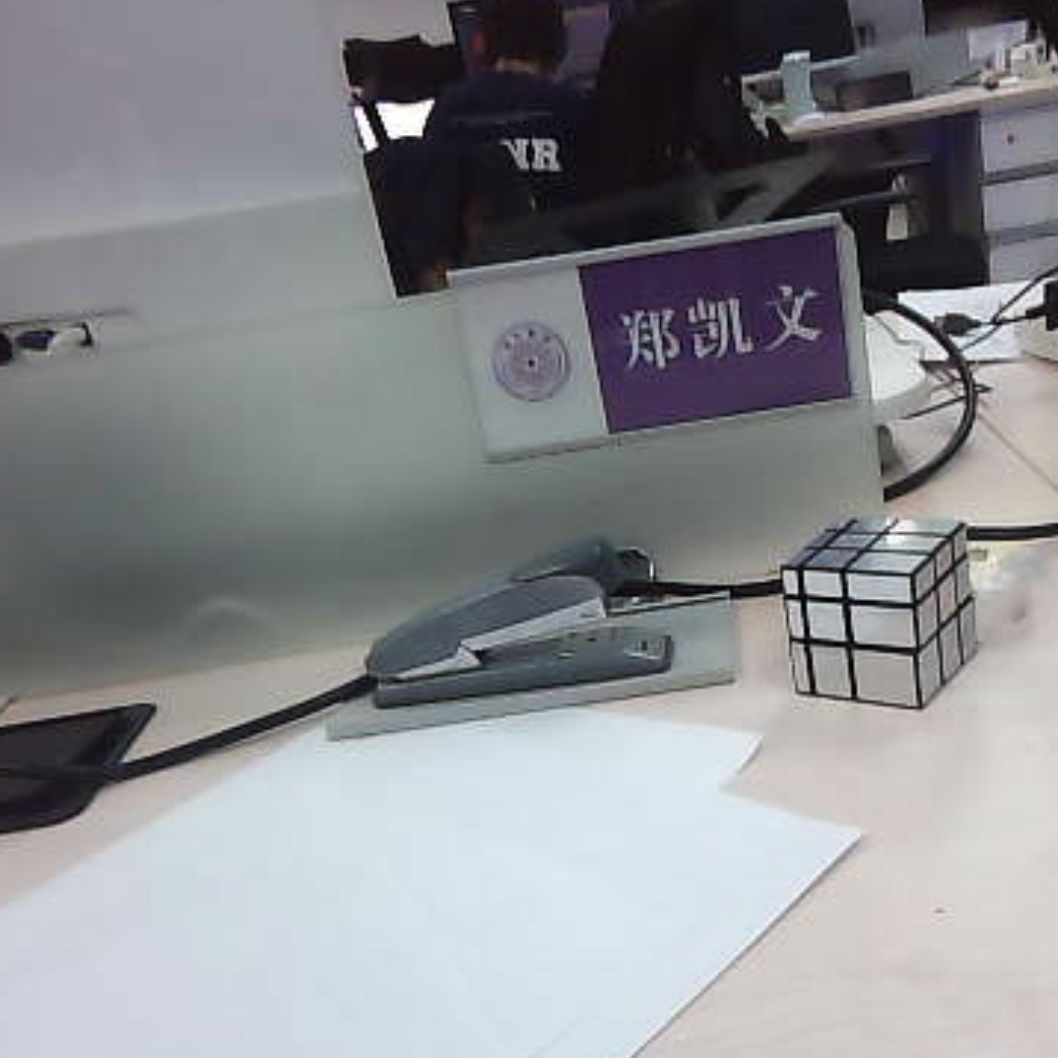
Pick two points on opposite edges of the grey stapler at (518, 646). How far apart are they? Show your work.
Actual span ~ 5.2 cm
Opposite edges: (509, 576), (524, 690)
Span in the image = sqrt((524 - 509)**2 + (690 - 576)**2) = 115 px
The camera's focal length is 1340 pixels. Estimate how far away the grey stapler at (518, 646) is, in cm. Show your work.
Distance from the camera = focal length * actual span / span in the image = 1340 * 5.2 / 115 = 60.6 cm
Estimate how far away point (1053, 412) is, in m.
0.858
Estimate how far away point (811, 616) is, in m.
0.535
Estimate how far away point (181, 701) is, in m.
0.658
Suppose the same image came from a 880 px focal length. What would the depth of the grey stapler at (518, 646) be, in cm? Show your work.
Distance from the camera = focal length * actual span / span in the image = 880 * 5.2 / 115 = 39.8 cm
